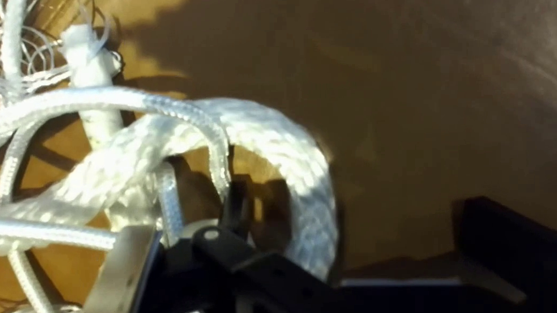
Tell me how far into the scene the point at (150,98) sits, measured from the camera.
13.6 centimeters

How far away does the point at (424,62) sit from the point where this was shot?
14.5 centimeters

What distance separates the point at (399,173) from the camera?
15.2 centimeters

